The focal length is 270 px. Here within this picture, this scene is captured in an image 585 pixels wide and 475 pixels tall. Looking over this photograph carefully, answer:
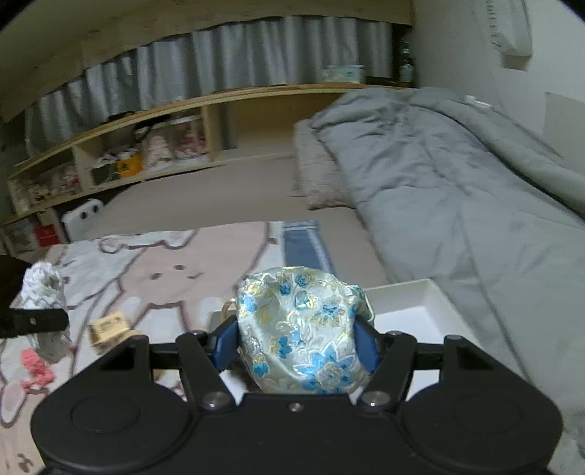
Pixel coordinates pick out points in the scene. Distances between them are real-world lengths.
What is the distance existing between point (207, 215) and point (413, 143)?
579 millimetres

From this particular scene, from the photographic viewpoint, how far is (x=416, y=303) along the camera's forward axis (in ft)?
1.231

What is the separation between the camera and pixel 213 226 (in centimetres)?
60.7

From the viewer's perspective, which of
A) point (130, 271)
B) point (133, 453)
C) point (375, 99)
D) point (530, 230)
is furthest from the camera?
point (375, 99)

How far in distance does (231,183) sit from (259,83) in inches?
25.71

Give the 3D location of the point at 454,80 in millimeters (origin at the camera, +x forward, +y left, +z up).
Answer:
(837, -656, 728)

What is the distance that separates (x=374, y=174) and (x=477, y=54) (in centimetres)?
76.6

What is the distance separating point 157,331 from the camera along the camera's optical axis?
36.9cm

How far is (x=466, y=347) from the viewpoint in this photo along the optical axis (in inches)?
2.94

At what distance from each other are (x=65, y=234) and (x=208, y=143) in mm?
791

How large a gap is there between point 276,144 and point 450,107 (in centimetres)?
83.7

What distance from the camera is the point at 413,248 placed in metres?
0.407

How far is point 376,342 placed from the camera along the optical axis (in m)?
0.100

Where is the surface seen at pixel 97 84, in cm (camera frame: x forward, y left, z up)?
(96.4, 111.0, 93.0)

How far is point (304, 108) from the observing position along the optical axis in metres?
1.180

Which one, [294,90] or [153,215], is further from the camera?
[294,90]

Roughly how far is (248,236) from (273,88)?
68.7cm

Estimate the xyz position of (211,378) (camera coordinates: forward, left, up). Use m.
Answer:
(0.063, 0.023, -0.033)

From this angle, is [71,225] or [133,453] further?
[71,225]

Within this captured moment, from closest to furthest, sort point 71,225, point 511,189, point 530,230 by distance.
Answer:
1. point 530,230
2. point 511,189
3. point 71,225

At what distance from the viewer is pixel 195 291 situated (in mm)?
449

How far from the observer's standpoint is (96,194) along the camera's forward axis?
1.054 metres

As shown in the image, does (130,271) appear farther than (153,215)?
No
